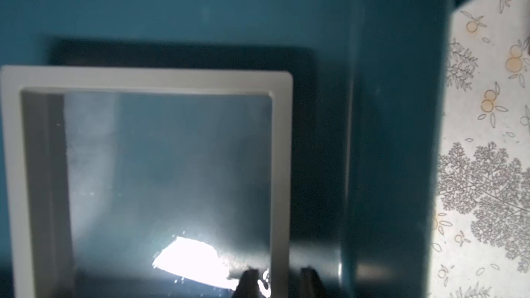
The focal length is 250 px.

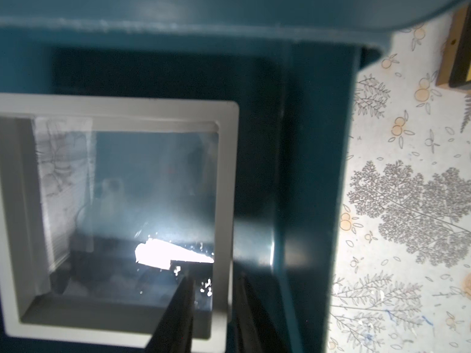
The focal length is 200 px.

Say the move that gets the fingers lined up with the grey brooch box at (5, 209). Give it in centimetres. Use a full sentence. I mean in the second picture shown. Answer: Aiming the tool tip at the grey brooch box at (5, 209) without moving forward requires 9.8 cm left and 3.0 cm up.
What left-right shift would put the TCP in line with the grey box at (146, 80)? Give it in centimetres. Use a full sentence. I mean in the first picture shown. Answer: The sideways correction needed to align the end effector with the grey box at (146, 80) is 4.4 cm left.
